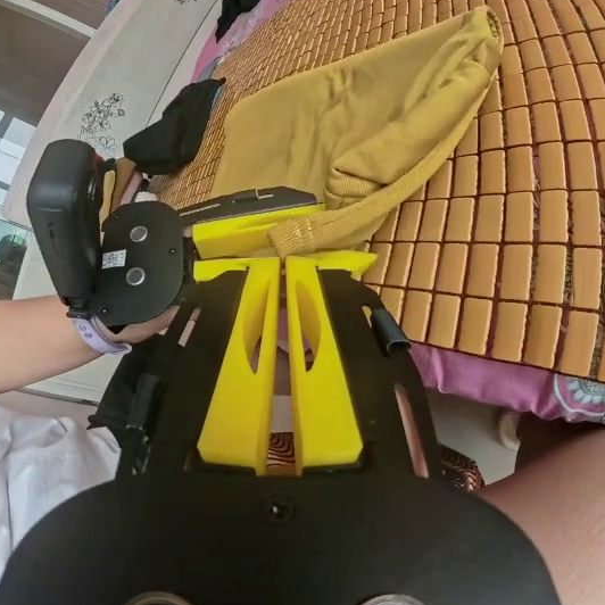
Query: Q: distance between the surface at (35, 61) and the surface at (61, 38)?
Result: 17.5 cm.
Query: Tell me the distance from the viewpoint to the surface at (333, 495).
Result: 5.1 cm.
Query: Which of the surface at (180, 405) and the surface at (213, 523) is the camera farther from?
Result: The surface at (180, 405).
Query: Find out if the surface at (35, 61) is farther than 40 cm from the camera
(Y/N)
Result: Y.
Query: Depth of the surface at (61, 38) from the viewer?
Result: 88.9 cm.
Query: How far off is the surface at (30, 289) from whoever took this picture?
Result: 106.4 cm.
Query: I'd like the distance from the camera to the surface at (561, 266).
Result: 15.7 cm.
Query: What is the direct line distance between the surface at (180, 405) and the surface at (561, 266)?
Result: 21.0 cm.
